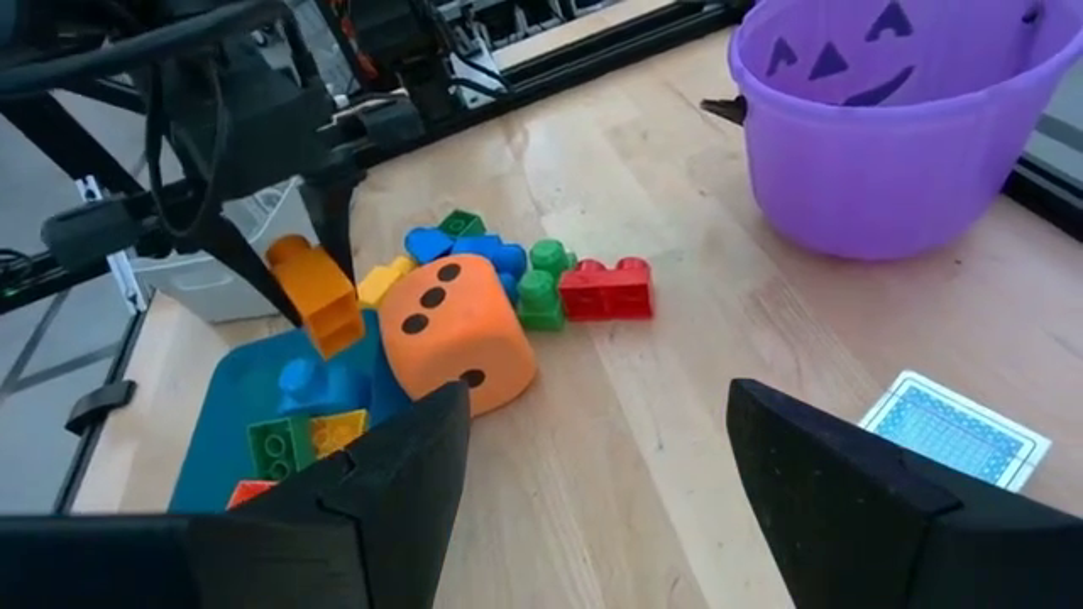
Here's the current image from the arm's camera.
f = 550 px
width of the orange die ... 0.082 m
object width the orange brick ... 0.032 m
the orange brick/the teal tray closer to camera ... the orange brick
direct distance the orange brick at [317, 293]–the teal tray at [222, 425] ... 0.136 m
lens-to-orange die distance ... 0.319 m
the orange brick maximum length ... 0.073 m
